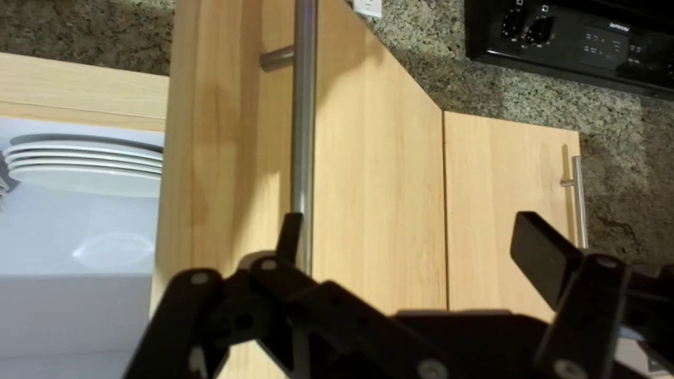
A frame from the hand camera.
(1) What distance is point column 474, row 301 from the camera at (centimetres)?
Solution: 50.1 cm.
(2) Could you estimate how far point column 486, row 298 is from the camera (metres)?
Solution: 0.508 m.
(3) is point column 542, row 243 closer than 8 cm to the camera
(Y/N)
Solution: N.
